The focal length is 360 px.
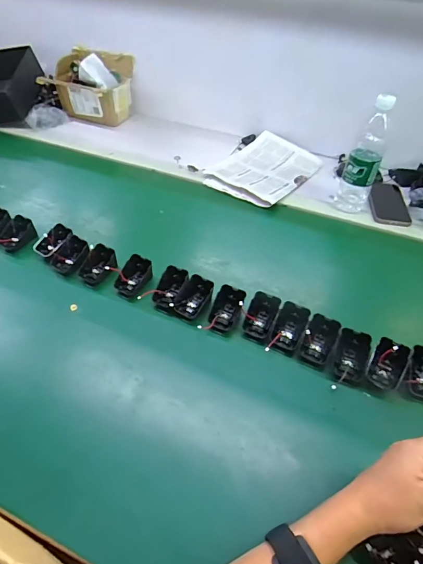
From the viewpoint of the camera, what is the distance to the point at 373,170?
27.79 inches

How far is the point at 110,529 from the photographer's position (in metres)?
0.392

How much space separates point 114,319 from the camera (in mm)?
560

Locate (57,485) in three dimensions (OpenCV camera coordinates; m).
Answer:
(-0.176, 0.233, 0.414)

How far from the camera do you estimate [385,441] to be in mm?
448

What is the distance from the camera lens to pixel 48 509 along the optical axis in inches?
15.63

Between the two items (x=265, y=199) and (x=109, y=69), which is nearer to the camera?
(x=265, y=199)

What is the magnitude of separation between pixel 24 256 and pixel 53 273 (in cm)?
8.0

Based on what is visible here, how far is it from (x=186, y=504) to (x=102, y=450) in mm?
119

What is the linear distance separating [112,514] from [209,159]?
0.784 m

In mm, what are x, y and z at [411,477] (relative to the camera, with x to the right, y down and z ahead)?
(178, 174, 322)

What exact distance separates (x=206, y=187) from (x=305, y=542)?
2.330 ft

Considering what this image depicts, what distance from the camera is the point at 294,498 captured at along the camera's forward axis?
41.6 centimetres

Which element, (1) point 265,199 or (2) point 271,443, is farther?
(1) point 265,199

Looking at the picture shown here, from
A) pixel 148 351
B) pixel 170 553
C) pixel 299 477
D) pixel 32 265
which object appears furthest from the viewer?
pixel 32 265

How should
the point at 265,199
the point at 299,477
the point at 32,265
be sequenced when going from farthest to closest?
the point at 265,199 > the point at 32,265 > the point at 299,477

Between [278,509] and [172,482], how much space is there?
12.6 centimetres

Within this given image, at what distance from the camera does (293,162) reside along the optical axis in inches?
36.86

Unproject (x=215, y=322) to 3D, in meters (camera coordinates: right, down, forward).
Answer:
(0.007, 0.063, 0.566)

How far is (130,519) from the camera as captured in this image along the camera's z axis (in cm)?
40.0

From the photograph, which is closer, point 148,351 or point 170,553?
point 170,553

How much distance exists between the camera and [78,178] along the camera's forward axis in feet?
3.168
